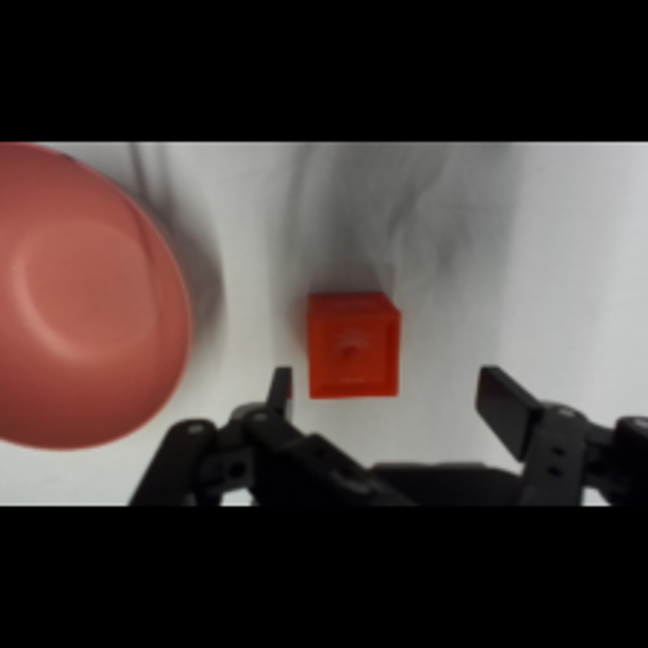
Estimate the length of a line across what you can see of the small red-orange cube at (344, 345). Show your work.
True size ~ 5.2 cm
Endpoints: (308, 345), (397, 345)
Apparent size = 397 - 308 = 89 px
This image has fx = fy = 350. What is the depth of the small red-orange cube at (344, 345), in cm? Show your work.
Depth = focal length * true size / apparent size = 350 * 5.2 / 89 = 20.4 cm
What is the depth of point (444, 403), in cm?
27.3
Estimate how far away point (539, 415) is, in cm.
11.3
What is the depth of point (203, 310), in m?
0.248
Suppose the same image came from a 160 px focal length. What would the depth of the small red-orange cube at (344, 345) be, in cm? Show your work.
Depth = focal length * true size / apparent size = 160 * 5.2 / 89 = 9.3 cm
